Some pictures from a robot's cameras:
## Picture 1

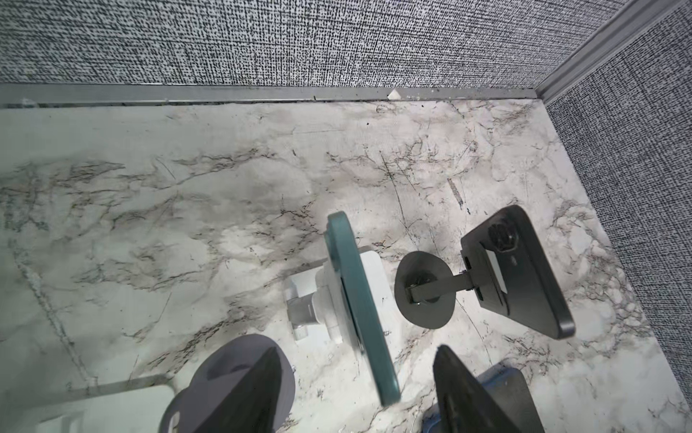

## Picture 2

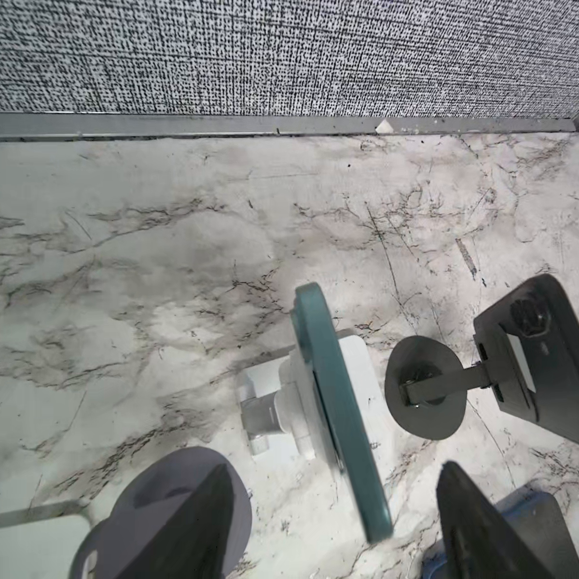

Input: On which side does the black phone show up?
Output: Right.
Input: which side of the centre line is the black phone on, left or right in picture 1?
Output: Right.
